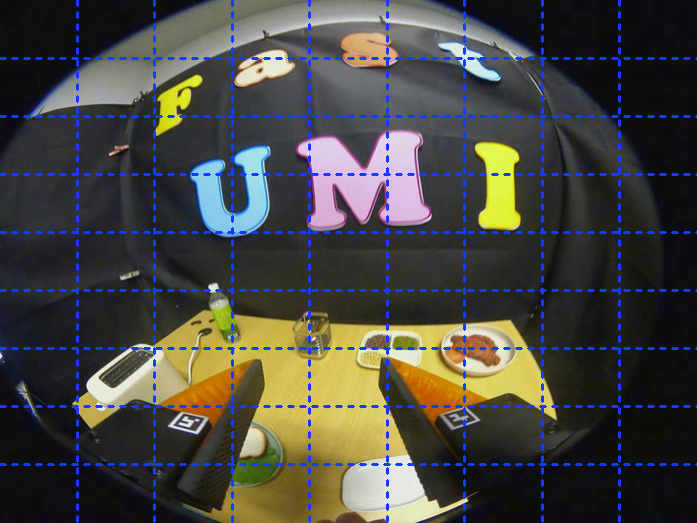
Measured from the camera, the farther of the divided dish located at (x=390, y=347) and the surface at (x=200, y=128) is the surface at (x=200, y=128).
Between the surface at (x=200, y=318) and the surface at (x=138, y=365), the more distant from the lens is the surface at (x=200, y=318).
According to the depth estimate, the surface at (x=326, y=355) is 23 inches from the camera.
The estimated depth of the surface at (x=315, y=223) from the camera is 27 inches.
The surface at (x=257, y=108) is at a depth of 23 inches.
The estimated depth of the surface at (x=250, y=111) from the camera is 24 inches.
